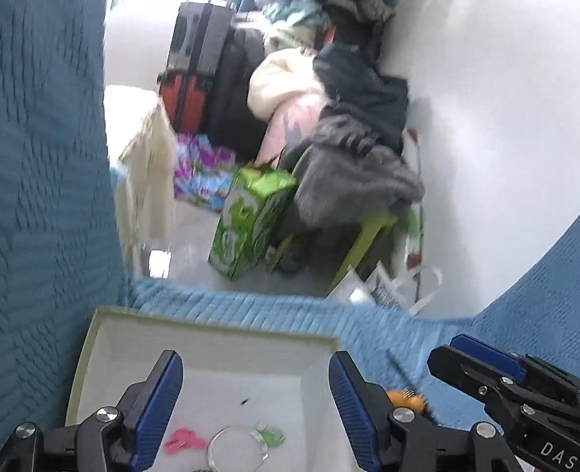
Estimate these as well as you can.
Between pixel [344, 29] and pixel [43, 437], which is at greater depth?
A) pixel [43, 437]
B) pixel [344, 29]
B

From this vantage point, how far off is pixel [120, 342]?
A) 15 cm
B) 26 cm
B

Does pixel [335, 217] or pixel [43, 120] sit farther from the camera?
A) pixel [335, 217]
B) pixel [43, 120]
A

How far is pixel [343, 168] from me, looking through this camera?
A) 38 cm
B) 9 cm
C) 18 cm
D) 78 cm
D

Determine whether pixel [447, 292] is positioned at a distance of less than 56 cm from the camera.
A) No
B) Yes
A

